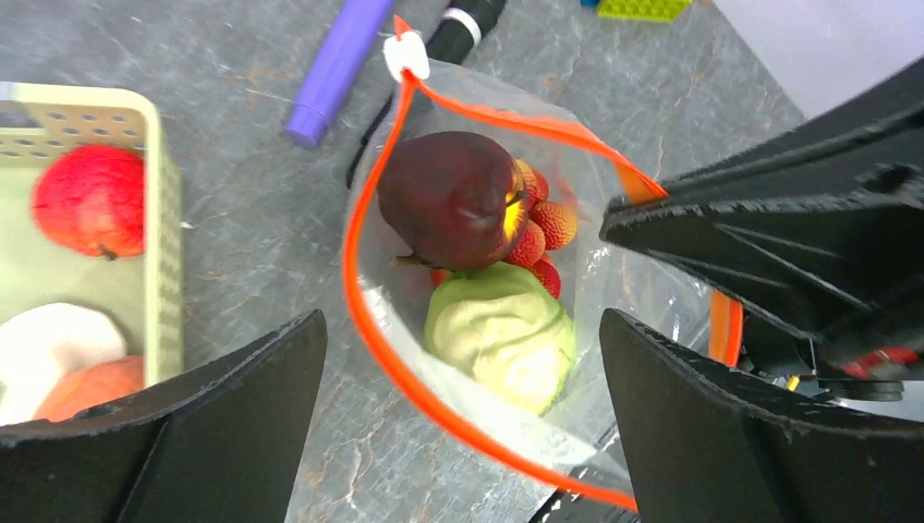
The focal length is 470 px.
**Question:** Teleop check — nudging the hand 6 cm forward, would it still be short of the light-green basket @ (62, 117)? Return a boolean.
**Answer:** True

**Question:** Sideways move to line up with the light-green basket, please. (in cm)
**Answer:** left: 22.3

